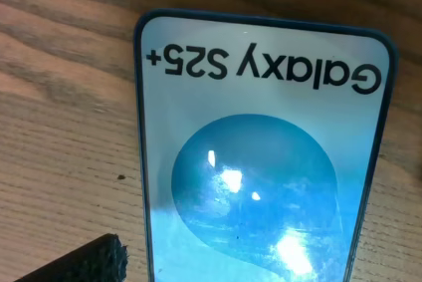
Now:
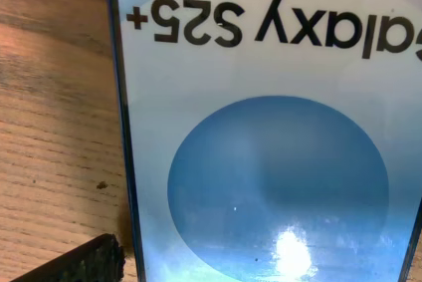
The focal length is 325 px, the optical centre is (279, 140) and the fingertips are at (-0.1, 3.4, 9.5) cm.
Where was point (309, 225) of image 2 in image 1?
[277, 212]
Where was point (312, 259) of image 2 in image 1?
[280, 238]
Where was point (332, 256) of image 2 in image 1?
[296, 236]
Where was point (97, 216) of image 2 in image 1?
[116, 201]
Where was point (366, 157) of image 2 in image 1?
[319, 161]
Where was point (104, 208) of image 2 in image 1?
[122, 195]
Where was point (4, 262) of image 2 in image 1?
[41, 236]
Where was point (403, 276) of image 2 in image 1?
[351, 254]
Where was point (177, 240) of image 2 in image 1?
[178, 220]
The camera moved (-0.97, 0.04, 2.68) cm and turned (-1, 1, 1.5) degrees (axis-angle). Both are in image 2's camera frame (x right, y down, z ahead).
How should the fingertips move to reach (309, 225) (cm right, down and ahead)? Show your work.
In image 1: (277, 212)
Lens distortion: small
Corrected for the turn = (277, 212) rotated by (1, -1, -1.5) degrees = (273, 206)
Disparity in x = 273 - 309 = -36 px
Pixels from centre = 273 - 279 = -6 px
Depth = (focal length * move right - pixels from centre * move ahead) / disparity = (325 * (-0.97) - (-6) * 2.68) / (-36) = (-315.25 - (-16.08)) / (-36) = -299.17 / (-36) = 8.3 cm
Right of the camera = (x - centre x) * depth / focal length = (309 - 279) * 8.3 / 325 = 0.8 cm
Down from the camera = (y - centre y) * depth / focal length = (225 - 140) * 8.3 / 325 = 2.2 cm
From the fingertips = (right, down, depth) - fingertips = (0.8, 2.2, 8.3) - (-0.1, 3.4, 9.5) = (0.9, -1.2, -1.2) cm
Between the fingers? maybe
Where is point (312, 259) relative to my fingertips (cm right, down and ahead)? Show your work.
In image 1: (280, 238)
Lens distortion: small
Corrected for the turn = (280, 238) rotated by (1, -1, -1.5) degrees = (277, 232)
Disparity in x = 277 - 312 = -35 px
Pixels from centre = 277 - 279 = -2 px
Depth = (focal length * move right - pixels from centre * move ahead) / disparity = (325 * (-0.97) - (-2) * 2.68) / (-35) = (-315.25 - (-5.36)) / (-35) = -309.89 / (-35) = 8.9 cm
Right of the camera = (x - centre x) * depth / focal length = (312 - 279) * 8.9 / 325 = 0.9 cm
Down from the camera = (y - centre y) * depth / focal length = (259 - 140) * 8.9 / 325 = 3.3 cm
From the fingertips = (right, down, depth) - fingertips = (0.9, 3.3, 8.9) - (-0.1, 3.4, 9.5) = (1.0, -0.1, -0.6) cm
Between the fingers? yes
